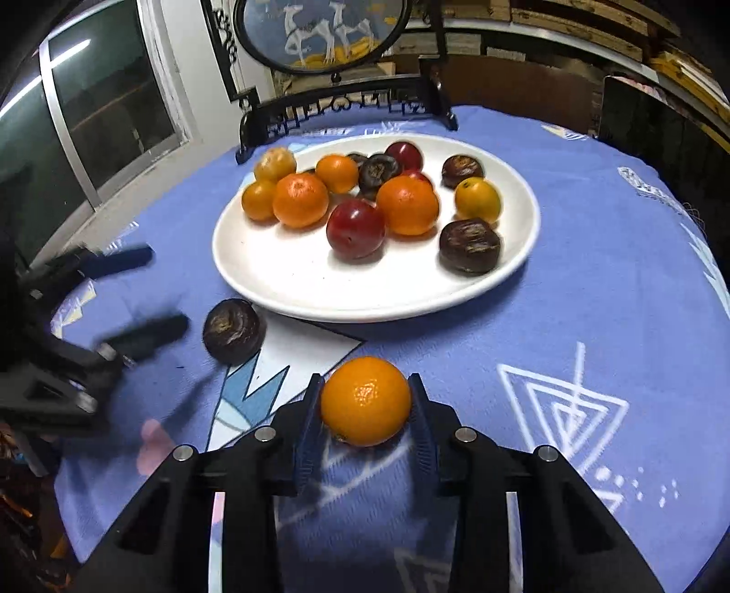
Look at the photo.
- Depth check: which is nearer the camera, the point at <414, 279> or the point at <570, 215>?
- the point at <414, 279>
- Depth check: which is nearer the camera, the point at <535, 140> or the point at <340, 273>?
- the point at <340, 273>
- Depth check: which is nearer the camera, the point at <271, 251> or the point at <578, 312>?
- the point at <578, 312>
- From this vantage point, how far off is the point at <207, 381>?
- 15 centimeters
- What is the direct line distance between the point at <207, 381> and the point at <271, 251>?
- 11 centimeters
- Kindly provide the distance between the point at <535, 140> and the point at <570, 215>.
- 25 centimeters
